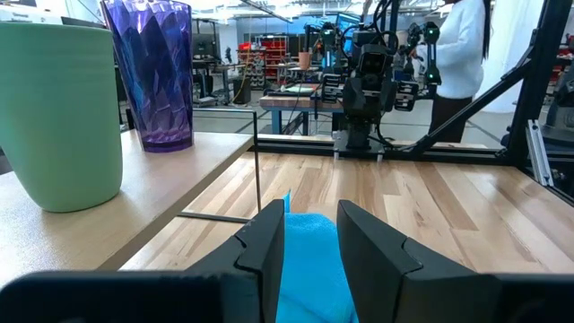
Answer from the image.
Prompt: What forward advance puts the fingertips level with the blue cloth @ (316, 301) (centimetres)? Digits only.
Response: 12.9

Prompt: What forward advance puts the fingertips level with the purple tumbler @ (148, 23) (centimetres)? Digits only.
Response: 22.2

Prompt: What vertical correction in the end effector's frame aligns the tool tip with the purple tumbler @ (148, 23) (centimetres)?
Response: up by 8.9

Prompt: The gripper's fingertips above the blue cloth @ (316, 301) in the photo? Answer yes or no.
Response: yes

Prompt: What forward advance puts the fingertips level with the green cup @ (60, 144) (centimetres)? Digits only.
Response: 8.2

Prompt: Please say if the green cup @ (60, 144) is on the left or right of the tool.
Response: left

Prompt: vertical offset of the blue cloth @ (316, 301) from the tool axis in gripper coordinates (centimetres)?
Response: down by 17.3

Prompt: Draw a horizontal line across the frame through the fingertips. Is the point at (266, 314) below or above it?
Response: below

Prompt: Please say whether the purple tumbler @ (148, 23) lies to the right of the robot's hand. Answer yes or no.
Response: no

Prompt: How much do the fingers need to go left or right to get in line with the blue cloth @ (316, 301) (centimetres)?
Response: right by 1.7

